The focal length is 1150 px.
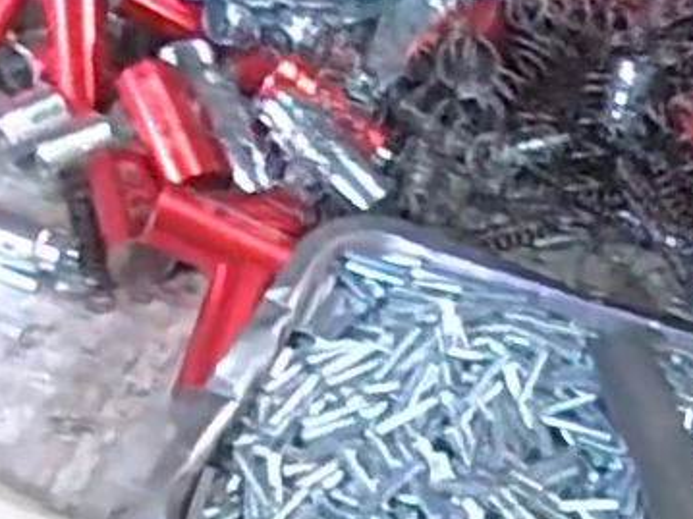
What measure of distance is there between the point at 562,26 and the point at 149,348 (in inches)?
9.47

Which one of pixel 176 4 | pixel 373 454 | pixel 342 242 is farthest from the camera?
pixel 176 4

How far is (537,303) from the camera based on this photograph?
0.489m

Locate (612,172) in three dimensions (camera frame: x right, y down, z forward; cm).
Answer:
(12.6, -4.1, 53.4)

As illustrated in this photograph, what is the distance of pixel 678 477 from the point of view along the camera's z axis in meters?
0.425

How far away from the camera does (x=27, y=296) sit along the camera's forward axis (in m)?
0.539

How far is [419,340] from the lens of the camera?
477 mm

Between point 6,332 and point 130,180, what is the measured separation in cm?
8.7

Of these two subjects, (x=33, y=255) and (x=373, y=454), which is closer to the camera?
(x=373, y=454)

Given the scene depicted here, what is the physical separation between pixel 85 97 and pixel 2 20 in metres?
0.057

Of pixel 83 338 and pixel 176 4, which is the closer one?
pixel 83 338

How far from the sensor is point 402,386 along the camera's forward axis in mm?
467

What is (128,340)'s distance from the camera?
0.518 m

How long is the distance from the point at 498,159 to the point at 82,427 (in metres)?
0.224

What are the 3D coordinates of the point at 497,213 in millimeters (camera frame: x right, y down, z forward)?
(73, -22, 551)

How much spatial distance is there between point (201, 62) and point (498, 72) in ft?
0.509

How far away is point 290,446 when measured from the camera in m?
0.453

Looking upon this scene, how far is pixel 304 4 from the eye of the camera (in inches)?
22.69

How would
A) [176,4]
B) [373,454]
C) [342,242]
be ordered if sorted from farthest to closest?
[176,4] > [342,242] > [373,454]

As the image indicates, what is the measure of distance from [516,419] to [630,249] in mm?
131

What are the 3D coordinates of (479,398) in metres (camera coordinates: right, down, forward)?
(0.054, 0.056, 0.460)

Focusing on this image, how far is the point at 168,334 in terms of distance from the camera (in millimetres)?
524

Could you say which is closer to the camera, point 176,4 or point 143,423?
point 143,423
